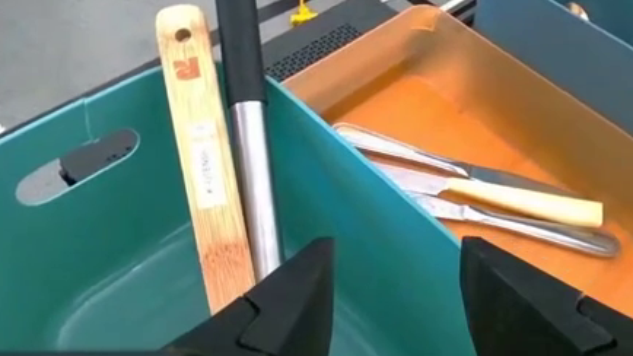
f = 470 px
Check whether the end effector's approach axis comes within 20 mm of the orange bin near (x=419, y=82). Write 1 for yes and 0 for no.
0
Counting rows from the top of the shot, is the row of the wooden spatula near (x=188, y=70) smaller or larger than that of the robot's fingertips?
The row number is smaller for the wooden spatula near (x=188, y=70).
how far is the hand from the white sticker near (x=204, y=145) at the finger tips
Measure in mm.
The Euclidean distance from the gripper fingertips to the white sticker near (x=204, y=145) is 132 mm.
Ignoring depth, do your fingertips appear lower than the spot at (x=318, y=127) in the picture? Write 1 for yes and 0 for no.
1.
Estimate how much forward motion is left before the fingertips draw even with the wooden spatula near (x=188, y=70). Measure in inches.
Projected onto the approach axis, the distance from the fingertips to the wooden spatula near (x=188, y=70) comes to 5.0 in.
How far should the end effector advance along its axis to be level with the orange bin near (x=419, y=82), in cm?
The along-axis distance from the fingertips to the orange bin near (x=419, y=82) works out to 32.0 cm.
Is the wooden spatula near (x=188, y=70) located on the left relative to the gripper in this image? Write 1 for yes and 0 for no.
1
